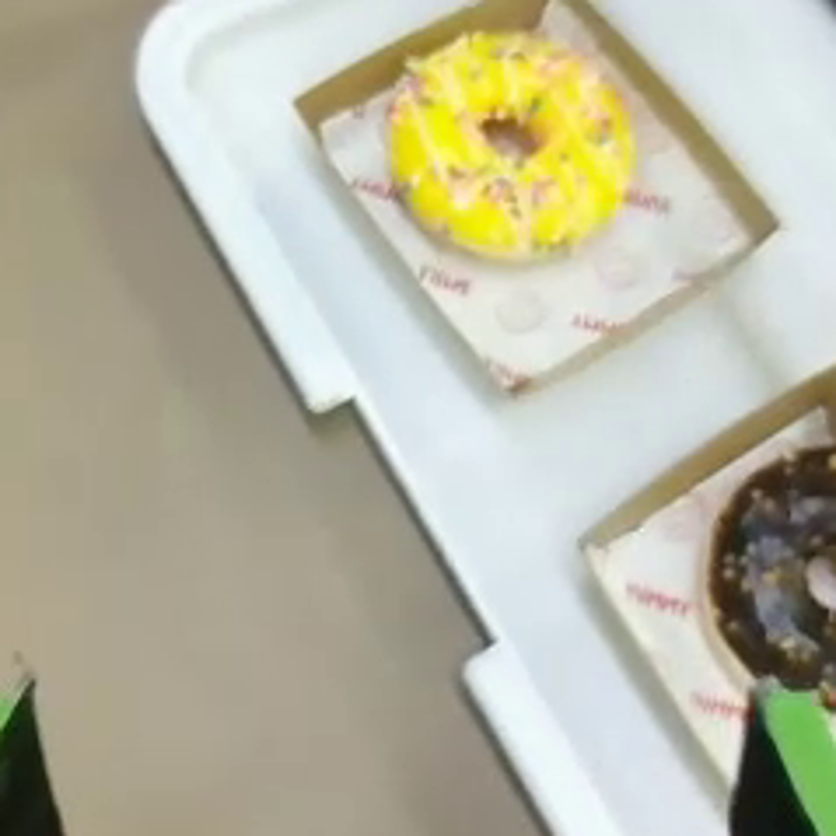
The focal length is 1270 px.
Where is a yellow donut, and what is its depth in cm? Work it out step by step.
Location: (508, 131)
Endpoints: (390, 145), (631, 145)
Size in pixels = 631 - 390 = 241 px
Physical size ~ 9.2 cm
Distance = focal length * physical size / size in pixels = 1270 * 9.2 / 241 = 48.5 cm
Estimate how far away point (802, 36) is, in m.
0.524
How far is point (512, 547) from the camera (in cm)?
43.3
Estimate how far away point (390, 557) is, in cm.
44.0
